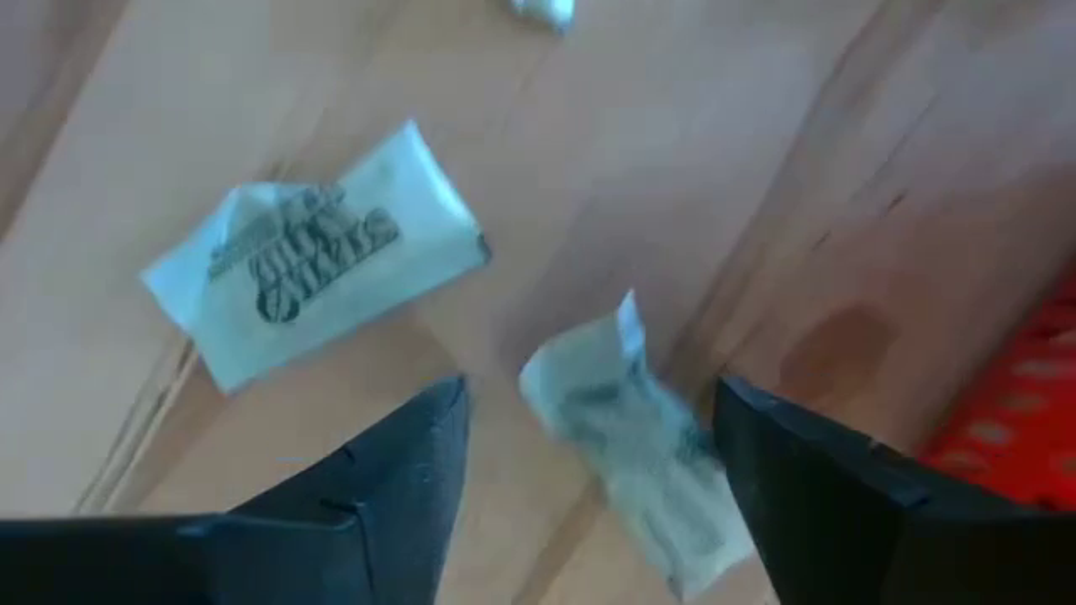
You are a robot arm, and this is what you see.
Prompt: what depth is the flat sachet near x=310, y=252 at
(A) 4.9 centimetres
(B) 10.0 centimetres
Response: (B)

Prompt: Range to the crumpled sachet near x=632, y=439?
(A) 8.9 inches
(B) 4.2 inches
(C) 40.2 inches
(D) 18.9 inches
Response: (B)

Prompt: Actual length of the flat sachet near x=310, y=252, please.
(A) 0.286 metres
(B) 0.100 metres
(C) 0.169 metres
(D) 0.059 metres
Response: (D)

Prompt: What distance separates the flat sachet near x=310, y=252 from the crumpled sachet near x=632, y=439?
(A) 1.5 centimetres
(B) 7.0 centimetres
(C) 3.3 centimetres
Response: (B)

